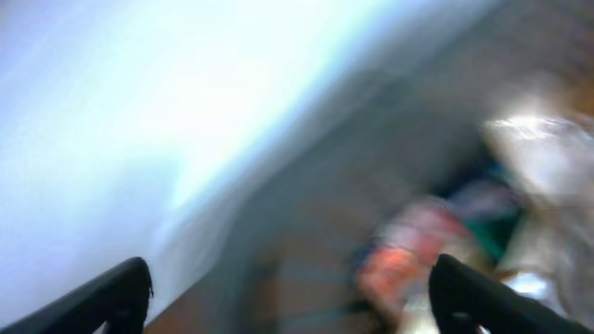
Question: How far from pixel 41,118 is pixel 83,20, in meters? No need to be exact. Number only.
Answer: 0.08

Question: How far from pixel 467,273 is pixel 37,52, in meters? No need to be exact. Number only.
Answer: 0.26

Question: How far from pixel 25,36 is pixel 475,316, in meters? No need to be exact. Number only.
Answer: 0.26

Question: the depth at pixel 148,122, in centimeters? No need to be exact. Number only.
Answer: 23

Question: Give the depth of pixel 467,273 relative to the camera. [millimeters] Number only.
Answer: 78

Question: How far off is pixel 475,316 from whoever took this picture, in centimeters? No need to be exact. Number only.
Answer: 7

